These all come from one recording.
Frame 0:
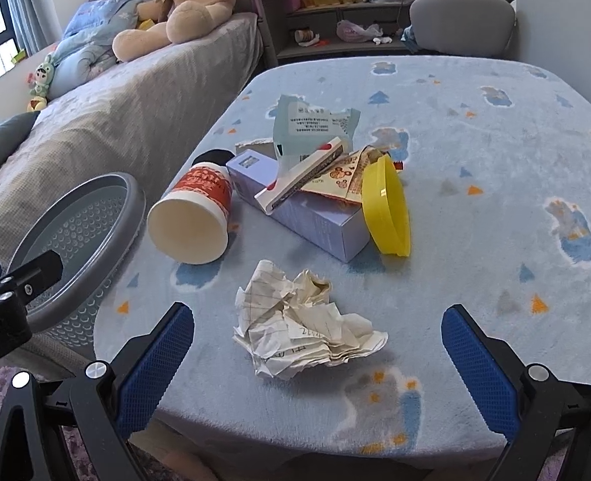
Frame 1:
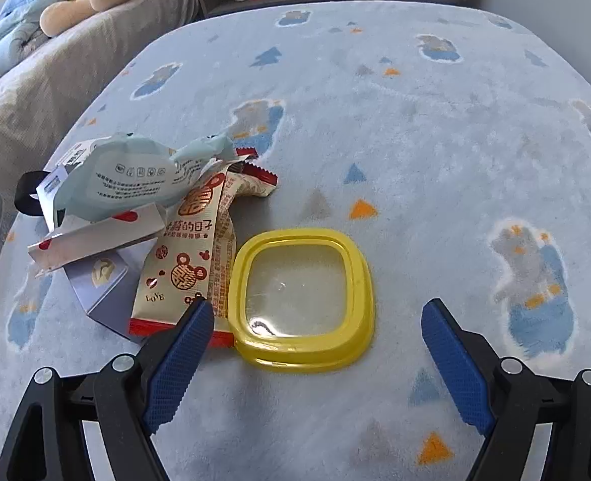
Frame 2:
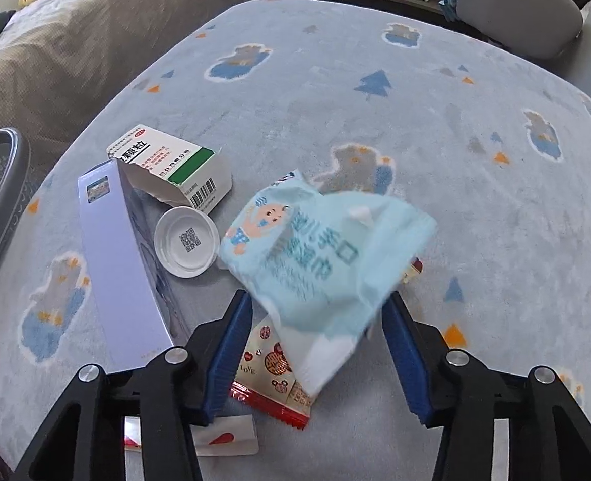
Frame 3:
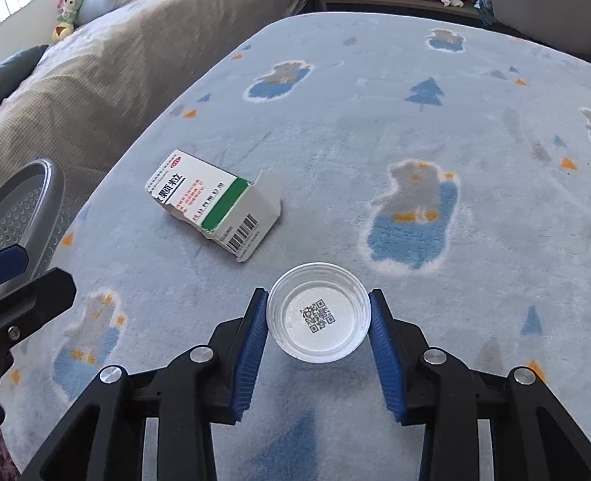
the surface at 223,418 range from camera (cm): 6.8
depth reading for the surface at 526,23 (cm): 44.6
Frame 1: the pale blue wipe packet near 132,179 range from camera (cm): 11.9
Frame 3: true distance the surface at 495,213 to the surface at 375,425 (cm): 14.0
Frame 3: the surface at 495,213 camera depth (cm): 16.2
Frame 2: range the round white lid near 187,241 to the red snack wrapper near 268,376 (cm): 9.3
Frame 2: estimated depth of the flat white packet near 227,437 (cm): 12.2
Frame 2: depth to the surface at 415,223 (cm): 10.3
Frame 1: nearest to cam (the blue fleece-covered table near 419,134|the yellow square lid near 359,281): yellow square lid
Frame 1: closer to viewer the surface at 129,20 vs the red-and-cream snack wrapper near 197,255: red-and-cream snack wrapper near 197,255
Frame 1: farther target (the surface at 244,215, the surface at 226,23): surface at 226,23
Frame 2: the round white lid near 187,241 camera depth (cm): 18.3
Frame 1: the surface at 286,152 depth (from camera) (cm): 20.9
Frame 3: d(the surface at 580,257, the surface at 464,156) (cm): 10.9
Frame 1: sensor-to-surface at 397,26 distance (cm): 32.7
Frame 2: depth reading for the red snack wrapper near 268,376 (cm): 14.2
